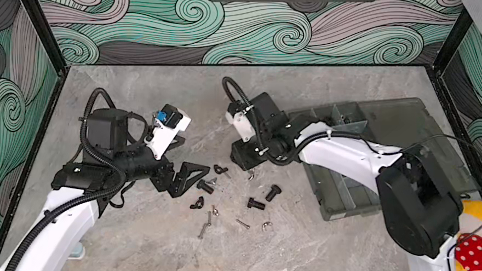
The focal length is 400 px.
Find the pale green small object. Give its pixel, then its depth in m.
(76, 253), 0.841 m
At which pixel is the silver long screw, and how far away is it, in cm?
(210, 213), 92.9 cm
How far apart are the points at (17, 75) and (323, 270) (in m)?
0.893
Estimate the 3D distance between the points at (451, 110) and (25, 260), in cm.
117.1
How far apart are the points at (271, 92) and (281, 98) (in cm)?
5.1
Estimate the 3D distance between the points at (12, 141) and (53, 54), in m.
0.307
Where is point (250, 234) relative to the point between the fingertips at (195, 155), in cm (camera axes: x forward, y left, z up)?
11.1, -11.3, -19.5
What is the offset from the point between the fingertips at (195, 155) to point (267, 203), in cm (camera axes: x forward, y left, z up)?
15.6, -15.4, -13.6
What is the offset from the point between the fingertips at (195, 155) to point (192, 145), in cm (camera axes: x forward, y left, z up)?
26.5, 3.3, -1.3
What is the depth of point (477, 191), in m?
0.974
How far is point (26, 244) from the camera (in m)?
0.473
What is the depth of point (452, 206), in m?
0.544
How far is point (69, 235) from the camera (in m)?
0.509
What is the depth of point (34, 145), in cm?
111.0
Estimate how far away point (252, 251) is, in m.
0.873
